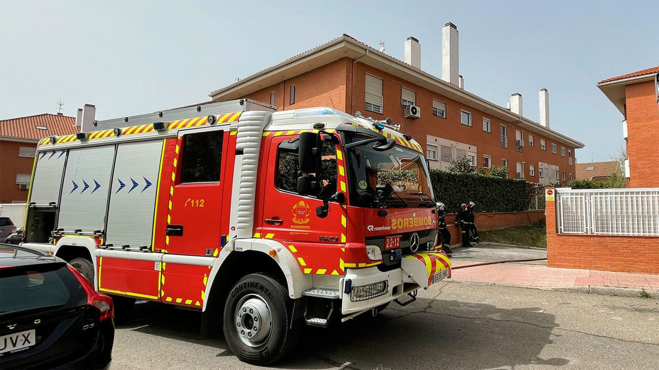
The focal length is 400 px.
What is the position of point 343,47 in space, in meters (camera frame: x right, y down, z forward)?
(0.55, -5.46, 15.80)

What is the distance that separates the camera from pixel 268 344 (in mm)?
4113

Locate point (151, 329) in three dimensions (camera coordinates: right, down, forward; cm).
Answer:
(-250, 204, 562)

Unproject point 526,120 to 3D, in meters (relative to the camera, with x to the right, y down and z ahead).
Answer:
(14.37, -4.73, 29.11)

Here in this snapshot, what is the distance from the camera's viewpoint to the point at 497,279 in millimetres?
9250

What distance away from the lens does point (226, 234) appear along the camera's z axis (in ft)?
15.1

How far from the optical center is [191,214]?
4.90 m

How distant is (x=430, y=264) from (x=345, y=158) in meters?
1.59

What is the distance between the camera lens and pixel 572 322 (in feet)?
19.6

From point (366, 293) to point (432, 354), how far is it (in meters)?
1.32

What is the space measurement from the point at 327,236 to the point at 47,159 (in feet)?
17.9

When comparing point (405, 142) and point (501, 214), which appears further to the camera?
point (501, 214)

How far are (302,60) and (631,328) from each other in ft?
48.7

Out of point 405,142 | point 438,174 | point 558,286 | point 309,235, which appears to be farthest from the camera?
point 438,174

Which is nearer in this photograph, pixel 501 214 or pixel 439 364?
pixel 439 364

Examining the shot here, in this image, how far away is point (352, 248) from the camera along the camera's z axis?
3.91 metres

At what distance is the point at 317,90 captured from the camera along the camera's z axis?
17734mm

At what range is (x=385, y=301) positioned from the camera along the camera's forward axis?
412cm

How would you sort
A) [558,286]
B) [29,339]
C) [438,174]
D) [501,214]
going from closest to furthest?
[29,339]
[558,286]
[438,174]
[501,214]

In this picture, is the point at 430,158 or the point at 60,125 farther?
the point at 60,125

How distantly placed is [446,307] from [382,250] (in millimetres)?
3347

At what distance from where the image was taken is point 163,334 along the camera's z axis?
5.37 meters

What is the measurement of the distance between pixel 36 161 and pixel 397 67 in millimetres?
14721
